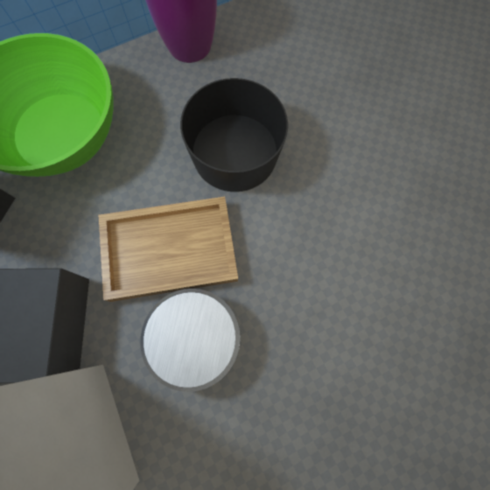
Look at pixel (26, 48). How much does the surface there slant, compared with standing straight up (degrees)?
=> 14
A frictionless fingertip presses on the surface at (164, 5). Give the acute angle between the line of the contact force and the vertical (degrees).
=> 89
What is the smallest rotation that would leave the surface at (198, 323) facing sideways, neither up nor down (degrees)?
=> 90
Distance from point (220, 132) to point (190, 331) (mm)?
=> 215
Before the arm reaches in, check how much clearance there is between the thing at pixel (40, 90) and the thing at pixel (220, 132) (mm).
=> 66
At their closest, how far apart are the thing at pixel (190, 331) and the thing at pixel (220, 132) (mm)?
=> 106
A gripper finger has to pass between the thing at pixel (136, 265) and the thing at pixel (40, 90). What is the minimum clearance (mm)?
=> 51
